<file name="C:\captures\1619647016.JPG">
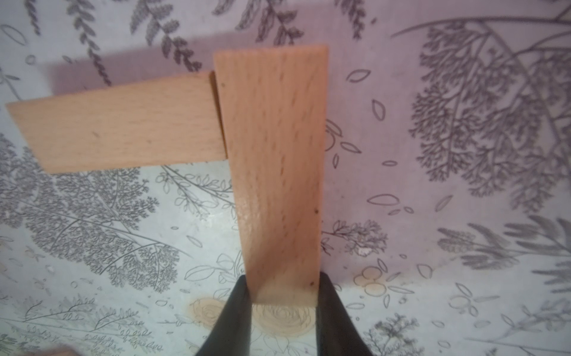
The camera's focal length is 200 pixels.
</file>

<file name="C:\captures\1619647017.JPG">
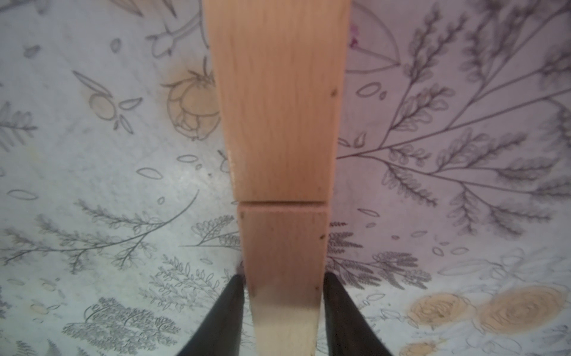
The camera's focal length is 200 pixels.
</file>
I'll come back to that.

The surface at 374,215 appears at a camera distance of 7.9 cm.
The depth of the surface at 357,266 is 9.2 cm.
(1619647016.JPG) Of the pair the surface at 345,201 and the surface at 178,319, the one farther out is the surface at 178,319.
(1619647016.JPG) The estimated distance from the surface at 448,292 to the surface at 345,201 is 6.5 cm.
